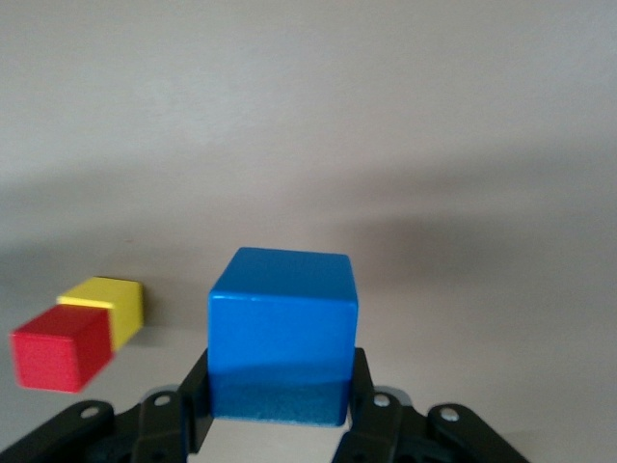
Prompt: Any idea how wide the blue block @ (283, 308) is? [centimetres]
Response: Roughly 5.0 centimetres

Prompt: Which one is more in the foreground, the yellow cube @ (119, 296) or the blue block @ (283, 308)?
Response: The blue block

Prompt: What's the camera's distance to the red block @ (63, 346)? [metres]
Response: Roughly 0.271 metres

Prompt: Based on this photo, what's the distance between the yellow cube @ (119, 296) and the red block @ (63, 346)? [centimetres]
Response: Roughly 6.8 centimetres

